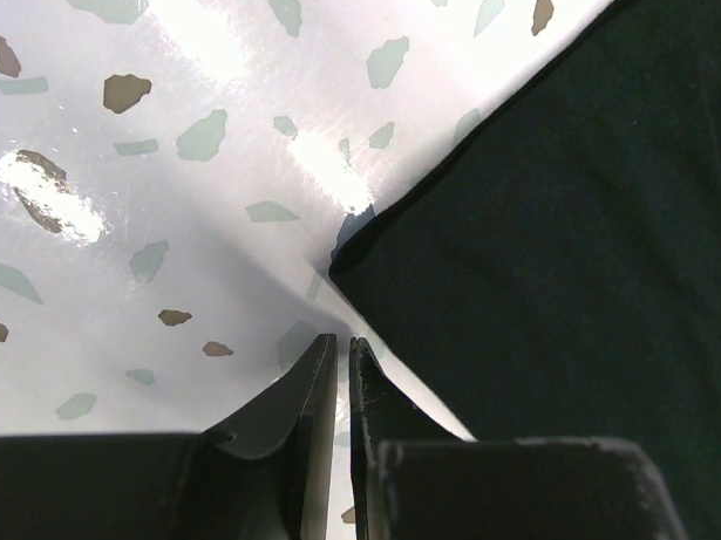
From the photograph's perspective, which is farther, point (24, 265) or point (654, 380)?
point (654, 380)

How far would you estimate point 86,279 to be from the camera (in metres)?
0.126

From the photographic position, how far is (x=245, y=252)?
0.137m

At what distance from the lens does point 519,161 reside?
0.501 feet

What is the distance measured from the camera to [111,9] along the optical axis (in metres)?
0.112

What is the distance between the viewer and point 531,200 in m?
0.157

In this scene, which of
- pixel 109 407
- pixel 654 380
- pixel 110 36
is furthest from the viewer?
pixel 654 380

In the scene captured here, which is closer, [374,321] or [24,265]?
[24,265]

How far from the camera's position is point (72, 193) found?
12.0 cm

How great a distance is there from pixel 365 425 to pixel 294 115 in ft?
0.295

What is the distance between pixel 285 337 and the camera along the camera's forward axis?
0.483 ft

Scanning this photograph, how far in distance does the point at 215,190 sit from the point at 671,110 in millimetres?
162

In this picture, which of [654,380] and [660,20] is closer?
[660,20]

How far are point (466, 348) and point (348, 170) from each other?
77mm

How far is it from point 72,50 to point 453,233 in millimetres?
117

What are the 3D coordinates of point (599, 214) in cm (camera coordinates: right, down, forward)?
(8.8, -2.0, 16.6)

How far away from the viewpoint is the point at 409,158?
5.64 inches

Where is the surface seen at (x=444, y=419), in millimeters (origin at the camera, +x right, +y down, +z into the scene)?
(32, 58, 174)

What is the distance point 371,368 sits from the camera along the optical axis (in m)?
0.112

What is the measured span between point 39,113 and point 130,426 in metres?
0.092

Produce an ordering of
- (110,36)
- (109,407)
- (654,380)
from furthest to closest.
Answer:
1. (654,380)
2. (109,407)
3. (110,36)

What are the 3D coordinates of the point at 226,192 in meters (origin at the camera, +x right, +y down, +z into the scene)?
(-0.038, -0.022, 0.131)

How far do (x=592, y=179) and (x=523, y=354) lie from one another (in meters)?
0.069
